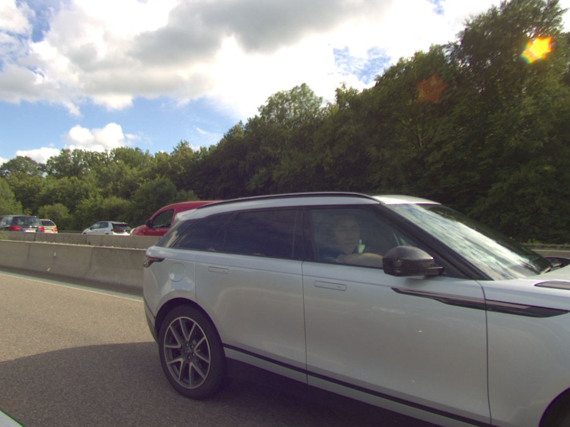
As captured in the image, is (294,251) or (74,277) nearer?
(294,251)

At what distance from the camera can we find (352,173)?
1818 inches

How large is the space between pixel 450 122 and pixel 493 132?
20.5ft

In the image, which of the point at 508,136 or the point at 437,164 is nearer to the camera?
the point at 508,136

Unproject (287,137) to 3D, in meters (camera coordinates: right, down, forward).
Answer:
(0.25, -9.31, 55.89)

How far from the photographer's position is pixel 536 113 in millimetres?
35463

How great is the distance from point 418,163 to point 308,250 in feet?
141

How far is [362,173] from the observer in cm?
4710

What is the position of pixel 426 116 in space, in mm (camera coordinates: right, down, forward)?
(13189, -8929, 43299)

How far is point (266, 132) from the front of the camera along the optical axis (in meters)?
55.8

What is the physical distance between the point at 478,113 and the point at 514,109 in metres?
2.64

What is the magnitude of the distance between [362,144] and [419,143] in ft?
17.3

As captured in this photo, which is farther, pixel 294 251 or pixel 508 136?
pixel 508 136

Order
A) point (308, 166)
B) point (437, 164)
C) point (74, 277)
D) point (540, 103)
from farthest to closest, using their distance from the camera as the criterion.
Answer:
1. point (308, 166)
2. point (437, 164)
3. point (540, 103)
4. point (74, 277)

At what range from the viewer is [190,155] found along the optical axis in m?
66.0

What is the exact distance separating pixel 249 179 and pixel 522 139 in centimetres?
3355

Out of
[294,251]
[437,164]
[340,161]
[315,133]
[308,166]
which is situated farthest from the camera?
[308,166]

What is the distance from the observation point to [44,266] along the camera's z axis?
11489 millimetres

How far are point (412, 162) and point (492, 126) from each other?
25.5 feet

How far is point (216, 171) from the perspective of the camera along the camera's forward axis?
64.2 meters

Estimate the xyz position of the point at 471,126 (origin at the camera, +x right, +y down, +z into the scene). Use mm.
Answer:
(15412, -7064, 38847)

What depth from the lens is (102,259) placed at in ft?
32.6

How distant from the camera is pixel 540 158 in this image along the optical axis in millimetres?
35695
